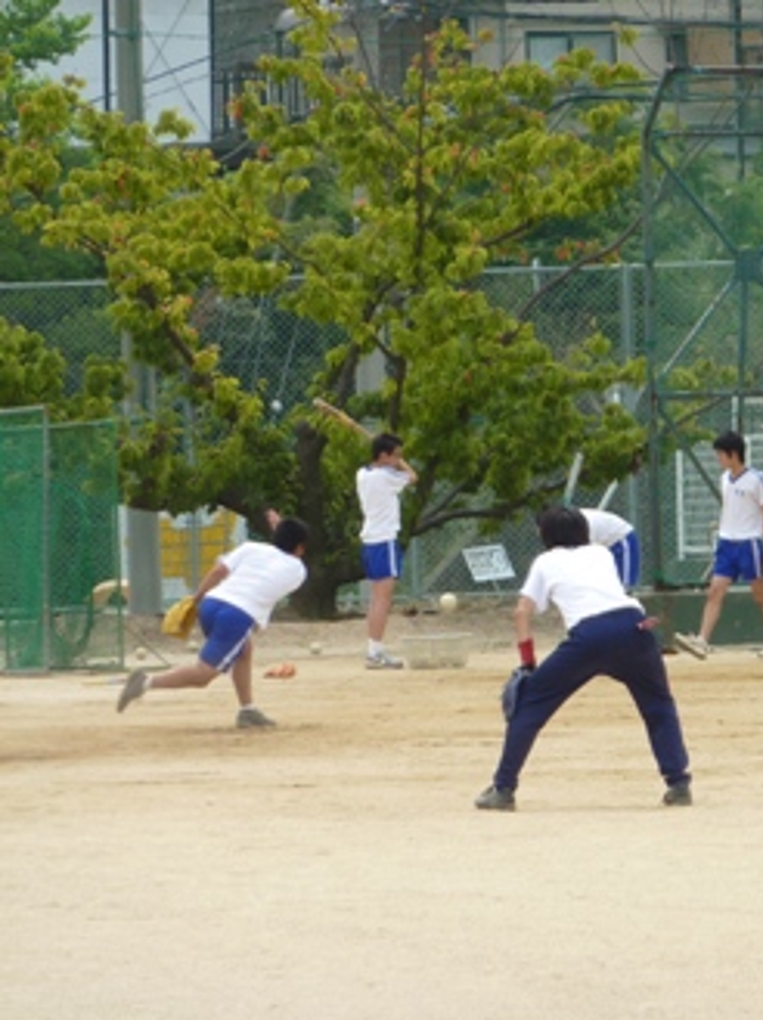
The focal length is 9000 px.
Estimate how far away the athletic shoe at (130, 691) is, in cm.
5130.0
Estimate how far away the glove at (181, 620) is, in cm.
5150.0
